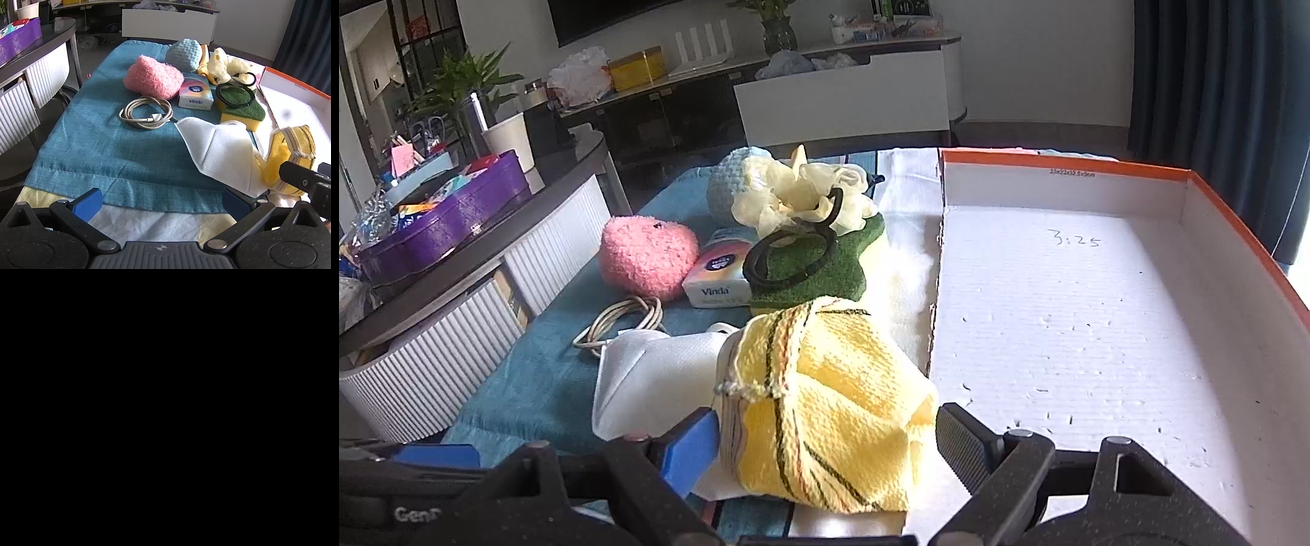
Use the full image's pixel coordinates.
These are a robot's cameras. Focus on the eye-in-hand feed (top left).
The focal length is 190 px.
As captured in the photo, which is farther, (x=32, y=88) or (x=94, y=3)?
(x=94, y=3)

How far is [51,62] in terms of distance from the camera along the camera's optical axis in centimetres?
47.8

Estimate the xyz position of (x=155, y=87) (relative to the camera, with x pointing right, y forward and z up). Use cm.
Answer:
(-1.4, 26.3, 6.7)

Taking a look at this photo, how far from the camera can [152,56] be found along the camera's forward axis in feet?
1.422

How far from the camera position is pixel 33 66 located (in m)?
0.401

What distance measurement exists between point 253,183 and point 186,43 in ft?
0.933

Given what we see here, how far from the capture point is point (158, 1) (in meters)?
1.052

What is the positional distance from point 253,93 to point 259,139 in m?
0.089

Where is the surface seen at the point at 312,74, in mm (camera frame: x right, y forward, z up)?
(1006, 933, 437)

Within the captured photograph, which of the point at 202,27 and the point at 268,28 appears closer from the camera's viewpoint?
the point at 202,27

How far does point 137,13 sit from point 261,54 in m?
1.245

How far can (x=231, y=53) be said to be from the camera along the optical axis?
5.003ft

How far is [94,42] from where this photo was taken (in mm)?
1365

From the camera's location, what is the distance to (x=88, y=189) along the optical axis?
0.566ft

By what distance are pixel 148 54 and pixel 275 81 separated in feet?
1.023

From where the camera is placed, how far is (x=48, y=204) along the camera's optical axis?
0.155m

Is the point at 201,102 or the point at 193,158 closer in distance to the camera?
the point at 193,158
